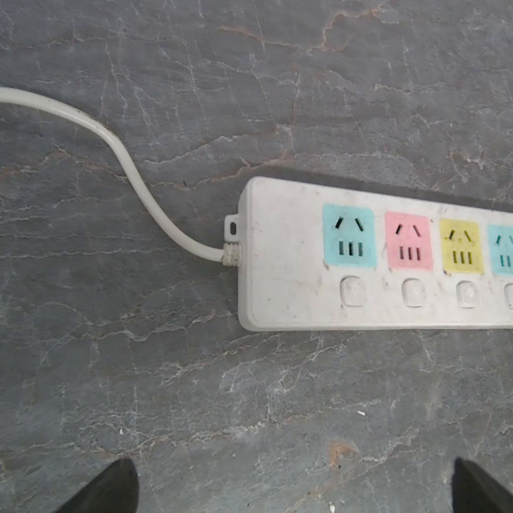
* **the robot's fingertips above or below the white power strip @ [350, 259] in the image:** below
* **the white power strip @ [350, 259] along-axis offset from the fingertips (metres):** 0.119
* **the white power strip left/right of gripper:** right
